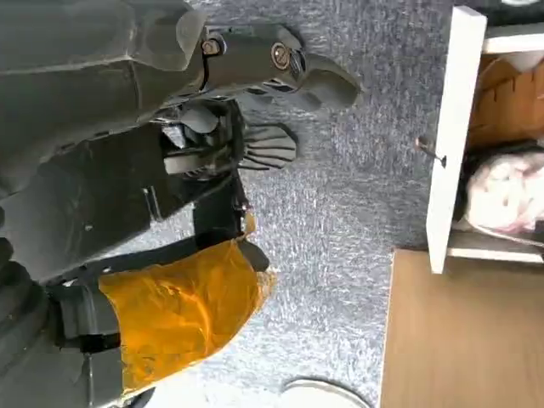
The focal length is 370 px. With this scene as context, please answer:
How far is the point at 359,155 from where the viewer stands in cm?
72.5

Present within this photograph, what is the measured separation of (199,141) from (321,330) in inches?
33.15

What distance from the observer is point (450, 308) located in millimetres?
659

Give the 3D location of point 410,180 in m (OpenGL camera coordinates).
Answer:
(0.271, 0.046, -0.722)

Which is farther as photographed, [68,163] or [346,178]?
[346,178]

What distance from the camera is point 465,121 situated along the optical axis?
50.3 cm

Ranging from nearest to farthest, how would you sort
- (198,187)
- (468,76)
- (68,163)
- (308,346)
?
(68,163), (198,187), (468,76), (308,346)

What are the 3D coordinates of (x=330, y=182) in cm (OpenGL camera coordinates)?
(12.2, 4.6, -77.6)

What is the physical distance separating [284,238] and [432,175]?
1.188ft

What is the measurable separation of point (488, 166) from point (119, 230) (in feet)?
1.856

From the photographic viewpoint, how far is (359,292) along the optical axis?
3.002 ft

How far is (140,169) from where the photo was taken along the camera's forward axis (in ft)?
0.930

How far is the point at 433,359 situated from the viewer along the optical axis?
1.892 feet

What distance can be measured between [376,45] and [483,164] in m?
0.263

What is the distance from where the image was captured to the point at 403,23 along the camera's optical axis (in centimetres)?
58.6

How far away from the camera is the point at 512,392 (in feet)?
1.731

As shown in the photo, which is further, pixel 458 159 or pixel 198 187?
pixel 458 159

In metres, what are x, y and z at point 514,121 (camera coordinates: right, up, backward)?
(0.387, 0.133, -0.587)

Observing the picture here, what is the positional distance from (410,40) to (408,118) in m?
0.132

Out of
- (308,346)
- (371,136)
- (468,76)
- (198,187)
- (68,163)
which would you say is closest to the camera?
(68,163)

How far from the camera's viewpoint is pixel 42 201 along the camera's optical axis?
0.786ft

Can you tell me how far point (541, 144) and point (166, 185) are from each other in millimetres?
605
